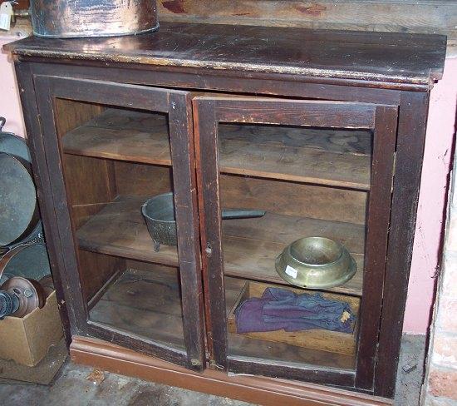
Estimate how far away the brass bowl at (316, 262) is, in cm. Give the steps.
Edge pixels: (275, 263), (356, 263)
True size ≈ 24.9 cm
Apparent size = 356 − 275 = 81 px
Focal length ≈ 590 px
Depth = focal length × true size / apparent size = 590 × 24.9 / 81 = 181.4 cm
